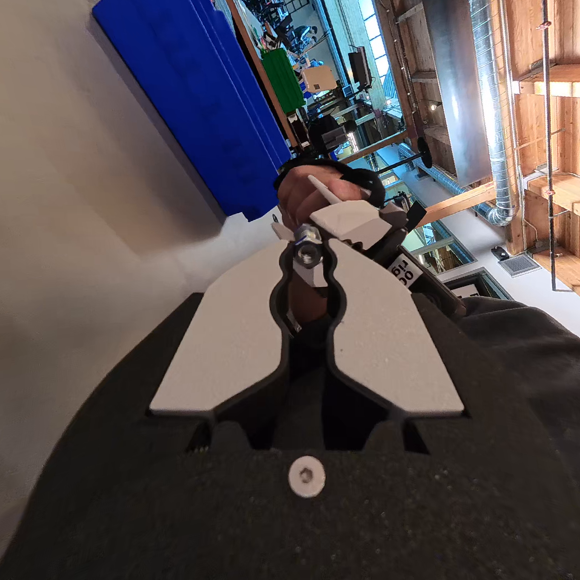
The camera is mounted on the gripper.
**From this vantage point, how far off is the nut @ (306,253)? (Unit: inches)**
5.5 in

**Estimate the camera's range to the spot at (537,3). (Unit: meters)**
2.708 m

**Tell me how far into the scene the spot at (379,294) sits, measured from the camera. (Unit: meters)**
0.092 m

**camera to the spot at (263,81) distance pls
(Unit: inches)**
57.2 in

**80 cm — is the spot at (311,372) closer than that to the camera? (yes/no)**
yes

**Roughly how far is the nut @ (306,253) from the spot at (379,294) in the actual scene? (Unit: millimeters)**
53 mm

